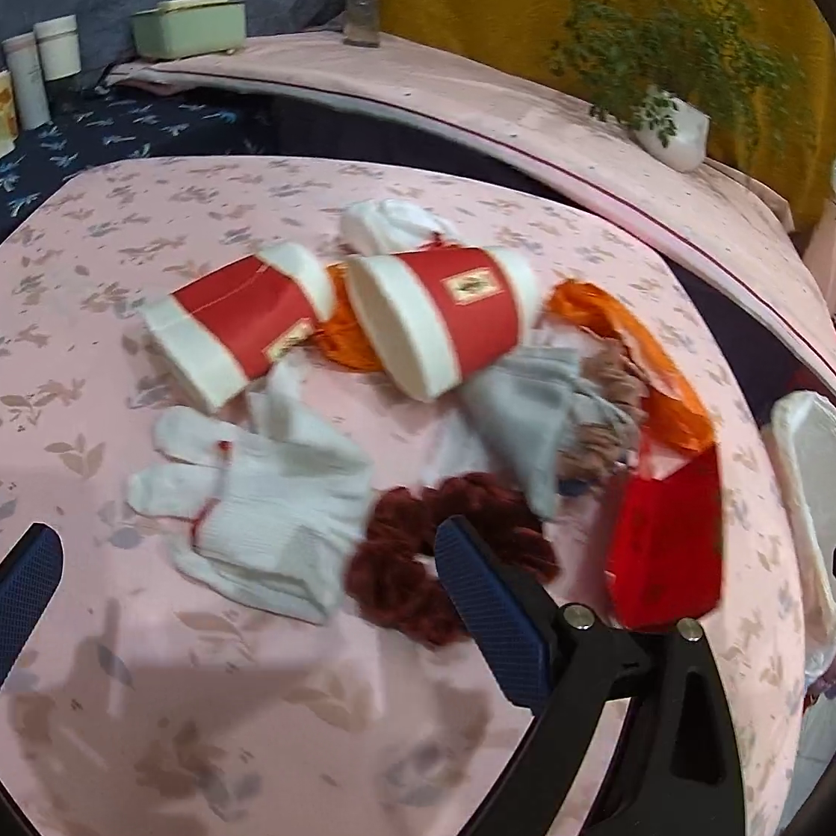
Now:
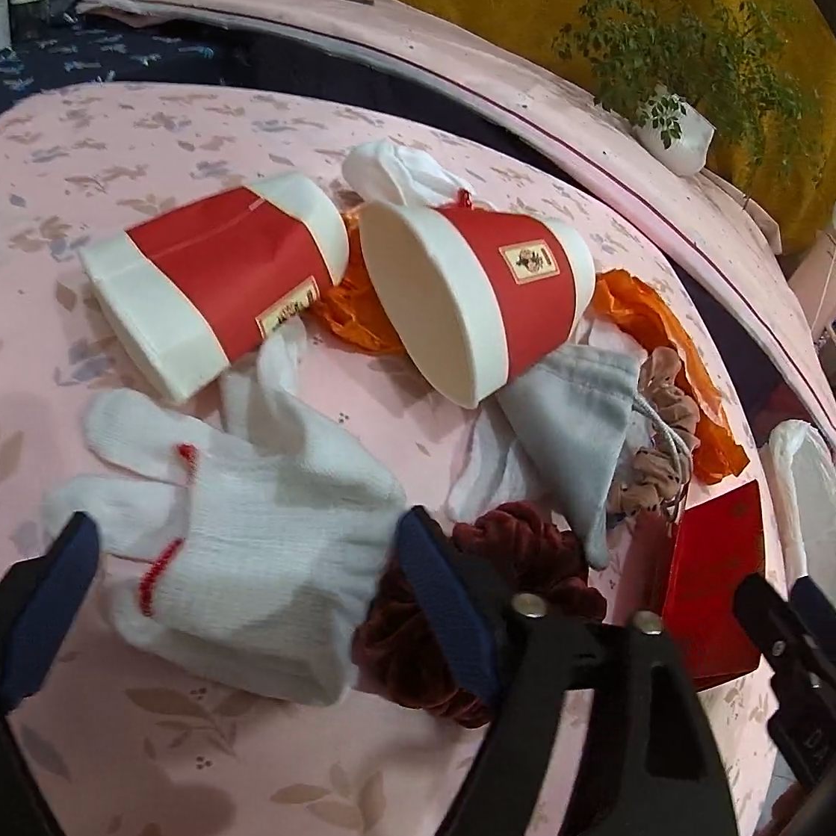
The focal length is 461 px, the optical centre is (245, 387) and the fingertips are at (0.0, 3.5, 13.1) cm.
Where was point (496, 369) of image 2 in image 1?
[445, 374]
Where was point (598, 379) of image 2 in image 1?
[540, 371]
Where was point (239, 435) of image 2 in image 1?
[261, 433]
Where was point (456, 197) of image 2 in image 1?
[431, 239]
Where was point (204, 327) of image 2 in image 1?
[228, 359]
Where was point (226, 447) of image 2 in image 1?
[250, 440]
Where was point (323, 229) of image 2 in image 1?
[310, 283]
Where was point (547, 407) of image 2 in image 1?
[497, 398]
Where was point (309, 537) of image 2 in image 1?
[307, 496]
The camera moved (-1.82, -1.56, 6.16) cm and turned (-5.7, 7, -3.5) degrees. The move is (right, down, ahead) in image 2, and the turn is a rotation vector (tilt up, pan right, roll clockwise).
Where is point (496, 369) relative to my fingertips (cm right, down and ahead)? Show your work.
Same point in image 1: (445, 374)
Lens distortion: too large to triangulate
Depth ≈ 13.9 cm
Right of the camera ≈ 8.5 cm
Down from the camera ≈ -0.6 cm
From the fingertips = (right, down, depth) − fingertips = (8.5, -0.6, 13.9) − (0.0, 3.5, 13.1) = (8.5, -4.1, 0.8) cm
Between the fingers? no
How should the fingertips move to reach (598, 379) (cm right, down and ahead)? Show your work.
Same point in image 1: (540, 371)
Lens distortion: too large to triangulate
Depth ≈ 13.8 cm
Right of the camera ≈ 13.5 cm
Down from the camera ≈ -0.3 cm
From the fingertips = (right, down, depth) − fingertips = (13.5, -0.3, 13.8) − (0.0, 3.5, 13.1) = (13.5, -3.8, 0.7) cm
Between the fingers? no
